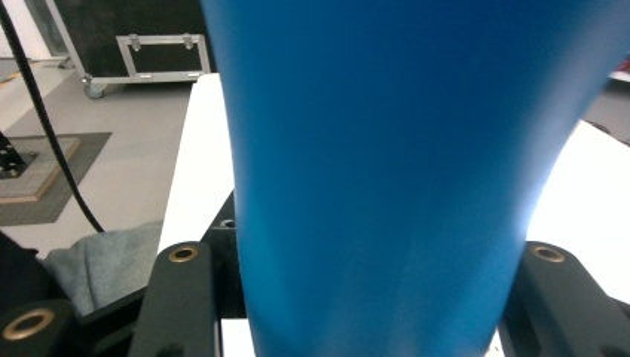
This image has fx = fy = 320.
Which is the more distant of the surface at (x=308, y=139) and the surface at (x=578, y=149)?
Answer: The surface at (x=578, y=149).
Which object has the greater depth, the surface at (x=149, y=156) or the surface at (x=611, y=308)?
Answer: The surface at (x=149, y=156).
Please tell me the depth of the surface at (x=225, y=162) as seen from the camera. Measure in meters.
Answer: Approx. 0.361m.
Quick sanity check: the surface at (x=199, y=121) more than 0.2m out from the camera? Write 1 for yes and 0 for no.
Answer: 1
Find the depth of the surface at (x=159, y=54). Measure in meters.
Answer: Approx. 1.772m.
